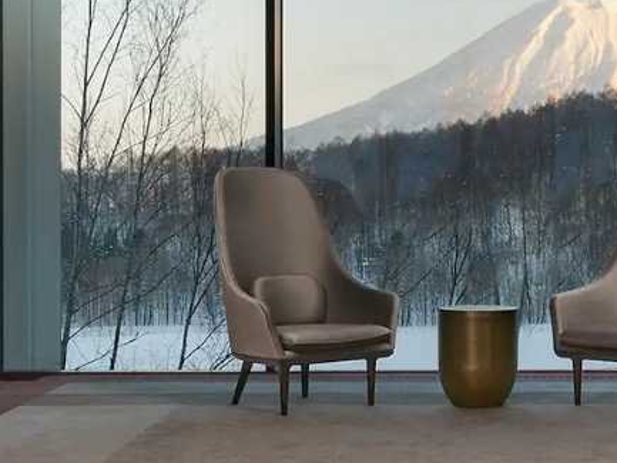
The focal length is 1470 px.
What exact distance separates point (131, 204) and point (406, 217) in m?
1.32

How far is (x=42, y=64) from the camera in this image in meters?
7.31

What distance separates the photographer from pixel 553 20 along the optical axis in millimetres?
6931

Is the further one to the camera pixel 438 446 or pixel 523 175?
pixel 523 175

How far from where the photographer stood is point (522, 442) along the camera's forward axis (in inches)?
199

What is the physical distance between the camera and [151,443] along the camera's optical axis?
17.0 ft

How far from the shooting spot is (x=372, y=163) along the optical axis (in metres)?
7.13

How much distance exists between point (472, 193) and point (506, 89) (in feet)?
1.74

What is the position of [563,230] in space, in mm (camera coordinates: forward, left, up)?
(7013, -1225, 2)

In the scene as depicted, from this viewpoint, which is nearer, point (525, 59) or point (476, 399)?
point (476, 399)

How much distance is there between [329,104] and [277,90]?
0.27 m

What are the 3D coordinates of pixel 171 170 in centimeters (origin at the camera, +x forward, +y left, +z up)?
(718, 65, 30)

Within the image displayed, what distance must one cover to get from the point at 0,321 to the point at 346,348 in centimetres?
227

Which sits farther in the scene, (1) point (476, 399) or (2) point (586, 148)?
(2) point (586, 148)

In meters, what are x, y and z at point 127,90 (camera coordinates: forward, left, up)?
(7.20, 0.87, 0.68)

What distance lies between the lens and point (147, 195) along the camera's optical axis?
721cm

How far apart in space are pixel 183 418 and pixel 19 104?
2.27 metres

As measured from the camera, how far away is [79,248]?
729 centimetres

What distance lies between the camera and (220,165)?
7169mm

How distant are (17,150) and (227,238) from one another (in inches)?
64.9

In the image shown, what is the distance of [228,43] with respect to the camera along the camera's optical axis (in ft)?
23.4
